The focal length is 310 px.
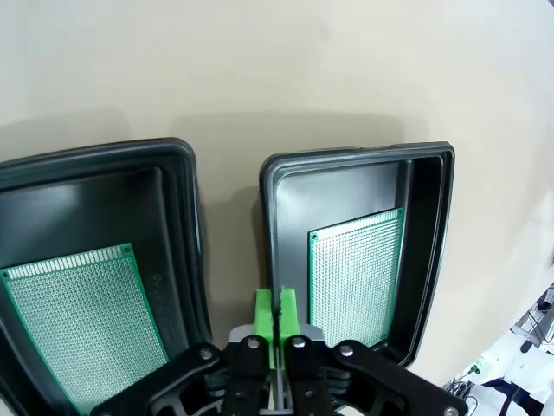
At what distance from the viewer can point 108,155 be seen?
0.101 m

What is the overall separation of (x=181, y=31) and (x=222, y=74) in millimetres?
30

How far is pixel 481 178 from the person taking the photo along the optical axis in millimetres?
254

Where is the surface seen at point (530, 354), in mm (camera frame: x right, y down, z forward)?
(638, 359, 536)

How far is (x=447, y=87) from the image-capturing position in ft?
0.673

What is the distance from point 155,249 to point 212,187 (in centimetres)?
4.2

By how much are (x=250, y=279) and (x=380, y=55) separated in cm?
15.9

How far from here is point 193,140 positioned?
0.470ft

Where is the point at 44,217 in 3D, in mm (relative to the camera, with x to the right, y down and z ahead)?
(-110, 3, 119)

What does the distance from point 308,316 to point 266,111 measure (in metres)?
0.119

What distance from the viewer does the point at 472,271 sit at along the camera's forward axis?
29.1 cm

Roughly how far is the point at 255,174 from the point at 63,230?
0.102 m

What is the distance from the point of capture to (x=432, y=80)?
0.643 feet

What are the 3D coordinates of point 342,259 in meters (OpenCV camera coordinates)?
(0.038, 0.028, 0.177)

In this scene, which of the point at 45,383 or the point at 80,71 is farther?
the point at 45,383

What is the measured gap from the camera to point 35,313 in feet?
0.413

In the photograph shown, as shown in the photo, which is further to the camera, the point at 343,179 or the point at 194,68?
the point at 343,179

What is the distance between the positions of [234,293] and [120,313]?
6.6cm

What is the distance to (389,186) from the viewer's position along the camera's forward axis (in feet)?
0.586

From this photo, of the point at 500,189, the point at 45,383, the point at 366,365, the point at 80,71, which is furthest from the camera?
the point at 500,189

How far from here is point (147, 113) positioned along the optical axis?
5.15 inches

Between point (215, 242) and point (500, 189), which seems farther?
point (500, 189)

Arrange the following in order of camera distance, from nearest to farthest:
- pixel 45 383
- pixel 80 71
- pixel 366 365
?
pixel 366 365 < pixel 80 71 < pixel 45 383
